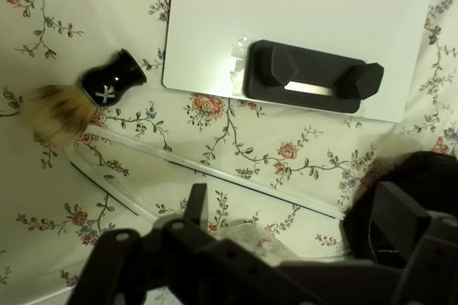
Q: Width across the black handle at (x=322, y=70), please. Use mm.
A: roughly 64 mm
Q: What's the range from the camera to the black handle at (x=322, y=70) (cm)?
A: roughly 35.3 cm
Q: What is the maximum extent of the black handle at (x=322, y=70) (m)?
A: roughly 0.150 m
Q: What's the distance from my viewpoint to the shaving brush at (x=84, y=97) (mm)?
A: roughly 278 mm
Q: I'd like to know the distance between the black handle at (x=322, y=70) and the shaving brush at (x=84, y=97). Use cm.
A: roughly 24.9 cm
